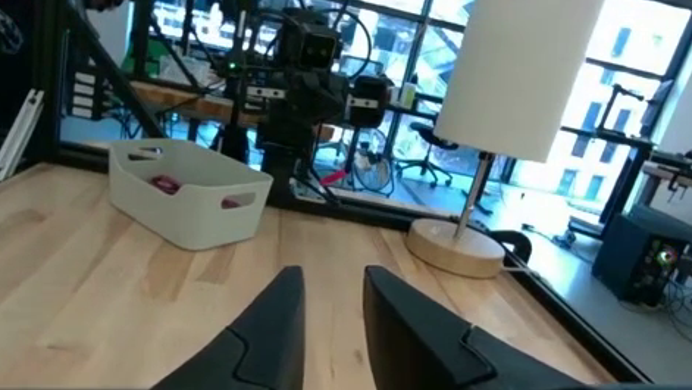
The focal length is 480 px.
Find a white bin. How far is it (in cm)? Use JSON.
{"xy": [191, 190], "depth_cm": 52.3}
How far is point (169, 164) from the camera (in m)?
0.695
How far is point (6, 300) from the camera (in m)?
0.394
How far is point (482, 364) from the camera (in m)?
0.064
